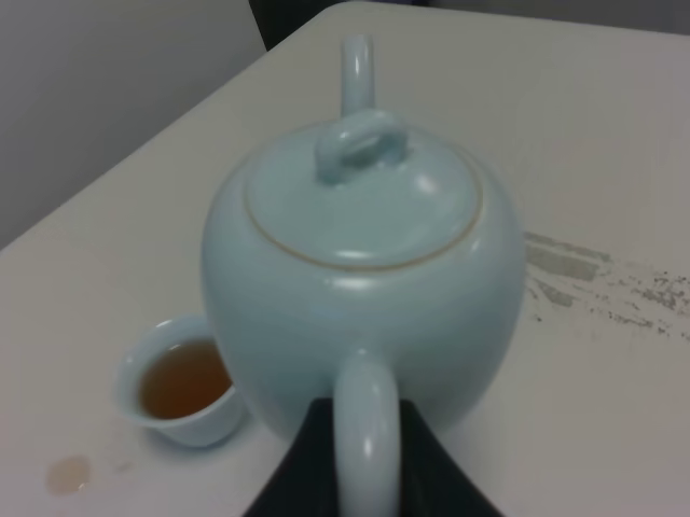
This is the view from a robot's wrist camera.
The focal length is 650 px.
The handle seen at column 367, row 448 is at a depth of 9.1 centimetres.
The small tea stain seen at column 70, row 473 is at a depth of 28.8 centimetres.
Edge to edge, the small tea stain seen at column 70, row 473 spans 2.0 centimetres.
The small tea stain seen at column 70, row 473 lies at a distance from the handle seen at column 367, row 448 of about 24.2 centimetres.
